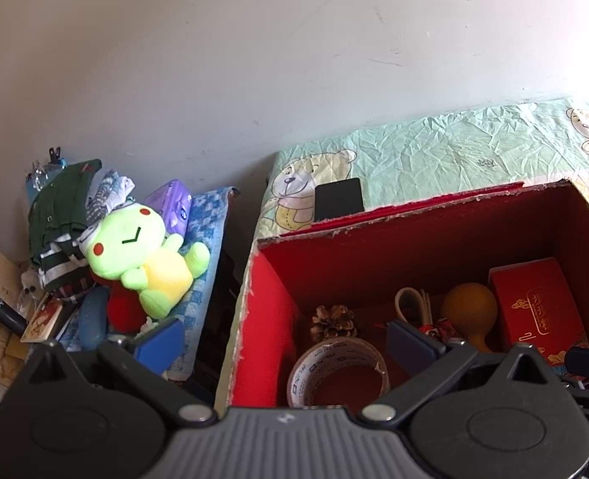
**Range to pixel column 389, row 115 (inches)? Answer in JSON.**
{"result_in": 22.7}

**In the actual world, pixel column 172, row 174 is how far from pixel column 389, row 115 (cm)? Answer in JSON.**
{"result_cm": 52.6}

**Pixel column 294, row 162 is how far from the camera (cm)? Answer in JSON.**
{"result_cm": 59.3}

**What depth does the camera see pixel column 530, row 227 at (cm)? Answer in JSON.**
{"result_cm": 22.5}

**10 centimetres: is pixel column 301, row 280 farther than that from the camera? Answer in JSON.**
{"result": true}

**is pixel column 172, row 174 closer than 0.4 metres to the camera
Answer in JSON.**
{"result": false}

